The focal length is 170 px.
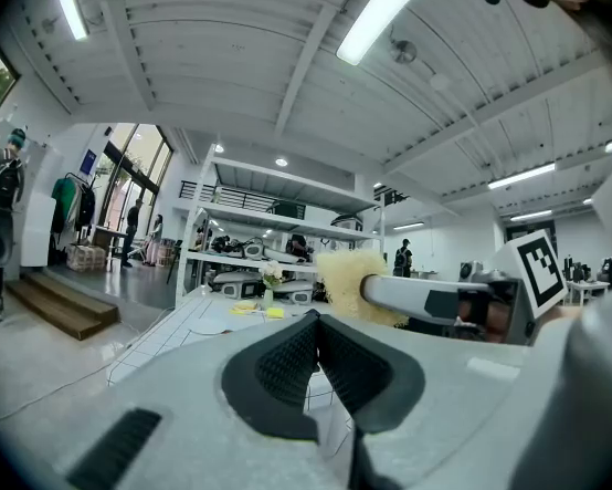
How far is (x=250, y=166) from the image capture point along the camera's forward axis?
4.566 feet

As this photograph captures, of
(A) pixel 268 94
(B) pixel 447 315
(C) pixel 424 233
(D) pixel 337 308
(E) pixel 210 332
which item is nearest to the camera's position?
(B) pixel 447 315

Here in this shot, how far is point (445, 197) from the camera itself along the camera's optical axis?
3255 millimetres

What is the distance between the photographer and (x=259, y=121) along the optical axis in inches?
77.12

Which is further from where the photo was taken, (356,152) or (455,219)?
(455,219)

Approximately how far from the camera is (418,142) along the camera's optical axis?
193.7cm

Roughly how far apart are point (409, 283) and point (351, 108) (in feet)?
7.753

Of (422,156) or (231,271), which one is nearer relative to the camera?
(231,271)

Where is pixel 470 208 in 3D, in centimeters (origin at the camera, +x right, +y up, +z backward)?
(465.6, 97.3, -342.5)

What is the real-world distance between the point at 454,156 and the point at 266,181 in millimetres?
3011

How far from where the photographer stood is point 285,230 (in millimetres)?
2053

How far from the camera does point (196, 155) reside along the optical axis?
573.3 cm

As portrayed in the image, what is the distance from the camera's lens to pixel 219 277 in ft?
5.011

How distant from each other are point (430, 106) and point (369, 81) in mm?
819

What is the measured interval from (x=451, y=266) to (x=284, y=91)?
5616 millimetres

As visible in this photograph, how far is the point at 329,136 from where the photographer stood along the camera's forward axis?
7.313 feet

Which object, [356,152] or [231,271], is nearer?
[231,271]

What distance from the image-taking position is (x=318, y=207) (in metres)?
2.300

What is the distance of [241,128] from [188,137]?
4772 mm

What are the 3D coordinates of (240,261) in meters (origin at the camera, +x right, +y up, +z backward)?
(-0.538, -0.139, -1.327)

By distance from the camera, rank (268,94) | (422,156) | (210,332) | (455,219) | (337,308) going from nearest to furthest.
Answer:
(337,308) < (210,332) < (268,94) < (422,156) < (455,219)

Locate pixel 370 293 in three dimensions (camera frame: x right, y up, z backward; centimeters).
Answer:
(5.0, -3.9, -12.3)

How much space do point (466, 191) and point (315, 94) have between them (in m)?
3.861
